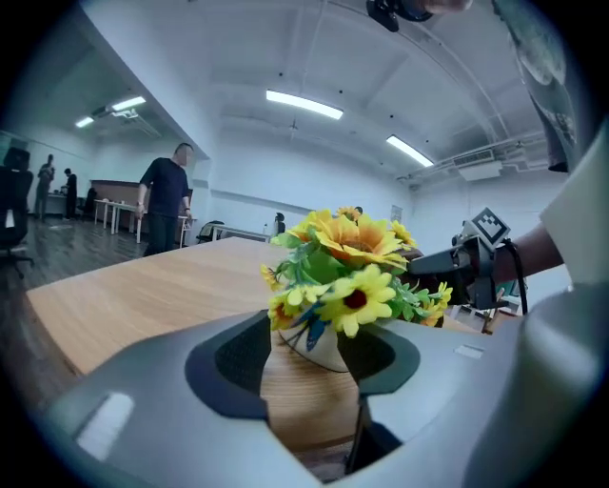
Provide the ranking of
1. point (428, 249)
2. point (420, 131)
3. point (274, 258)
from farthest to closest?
point (428, 249), point (420, 131), point (274, 258)

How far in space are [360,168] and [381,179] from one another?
2.364 feet

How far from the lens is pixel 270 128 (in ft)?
8.668

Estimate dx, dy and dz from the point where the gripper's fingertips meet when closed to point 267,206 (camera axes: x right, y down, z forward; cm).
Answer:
(-82.6, -82.7, 300.9)

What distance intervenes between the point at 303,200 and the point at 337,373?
127.50 inches

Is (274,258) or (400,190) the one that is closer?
(274,258)

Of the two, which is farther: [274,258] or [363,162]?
[363,162]

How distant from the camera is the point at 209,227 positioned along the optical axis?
8.485 feet

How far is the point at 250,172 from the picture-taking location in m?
2.884

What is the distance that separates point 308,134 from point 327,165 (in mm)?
832

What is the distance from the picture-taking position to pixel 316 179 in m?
3.180

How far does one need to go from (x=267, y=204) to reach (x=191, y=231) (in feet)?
5.958

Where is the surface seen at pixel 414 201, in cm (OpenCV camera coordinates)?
(349.9, -124.5, 382.3)

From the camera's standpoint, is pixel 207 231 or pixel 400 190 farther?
pixel 400 190

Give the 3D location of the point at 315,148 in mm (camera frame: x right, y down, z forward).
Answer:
(267, -2216, 3082)

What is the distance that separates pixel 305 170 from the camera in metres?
3.107

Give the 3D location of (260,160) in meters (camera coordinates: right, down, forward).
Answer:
(-0.982, -1.790, 2.888)

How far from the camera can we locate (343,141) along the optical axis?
9.335ft

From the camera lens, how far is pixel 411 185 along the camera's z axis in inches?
148.41

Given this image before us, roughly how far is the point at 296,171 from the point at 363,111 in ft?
5.992

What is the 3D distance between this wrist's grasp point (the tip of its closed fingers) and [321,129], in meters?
3.633

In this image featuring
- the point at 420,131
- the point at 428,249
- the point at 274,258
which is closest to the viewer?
the point at 274,258

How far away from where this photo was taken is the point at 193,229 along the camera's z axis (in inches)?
105.86

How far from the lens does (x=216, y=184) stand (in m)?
2.764

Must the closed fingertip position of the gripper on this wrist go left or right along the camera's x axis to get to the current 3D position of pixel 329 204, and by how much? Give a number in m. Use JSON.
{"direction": "right", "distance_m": 0.595}

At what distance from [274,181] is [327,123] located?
1.707 m
